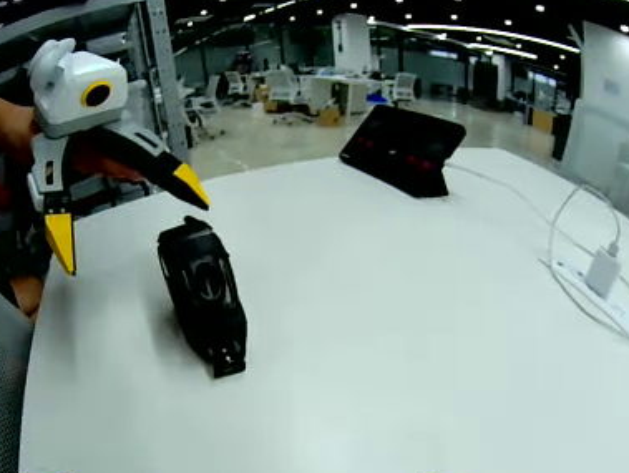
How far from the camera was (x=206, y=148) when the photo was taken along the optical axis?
3.348 meters

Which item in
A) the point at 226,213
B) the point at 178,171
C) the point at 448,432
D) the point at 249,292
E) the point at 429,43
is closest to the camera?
the point at 448,432

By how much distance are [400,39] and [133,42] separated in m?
5.205

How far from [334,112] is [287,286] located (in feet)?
13.145

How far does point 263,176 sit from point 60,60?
407 millimetres

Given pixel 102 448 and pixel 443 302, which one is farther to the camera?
pixel 443 302

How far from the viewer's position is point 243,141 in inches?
136.86

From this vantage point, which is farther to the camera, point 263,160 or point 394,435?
point 263,160

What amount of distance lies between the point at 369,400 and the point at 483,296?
0.182 m

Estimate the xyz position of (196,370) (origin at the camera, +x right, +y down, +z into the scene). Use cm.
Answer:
(-8.5, 9.7, 23.0)

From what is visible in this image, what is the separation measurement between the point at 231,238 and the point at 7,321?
272 millimetres

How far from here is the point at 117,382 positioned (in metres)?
0.212

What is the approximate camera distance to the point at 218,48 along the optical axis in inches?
198.22

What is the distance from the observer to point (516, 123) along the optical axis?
4.847 m

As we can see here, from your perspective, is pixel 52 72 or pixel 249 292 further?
pixel 249 292

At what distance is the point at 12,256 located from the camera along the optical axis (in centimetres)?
88.4

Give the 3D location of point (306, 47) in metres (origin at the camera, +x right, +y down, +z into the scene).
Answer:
(0.012, -3.260, 5.408)

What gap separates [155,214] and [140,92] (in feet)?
2.611

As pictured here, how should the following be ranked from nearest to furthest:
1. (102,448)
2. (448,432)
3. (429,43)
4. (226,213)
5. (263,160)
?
(102,448) < (448,432) < (226,213) < (263,160) < (429,43)

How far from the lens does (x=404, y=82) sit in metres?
4.322

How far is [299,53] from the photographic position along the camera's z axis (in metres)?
5.425

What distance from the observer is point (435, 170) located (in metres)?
0.527

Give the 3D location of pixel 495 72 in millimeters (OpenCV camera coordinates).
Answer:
(3262, -2997, 5117)
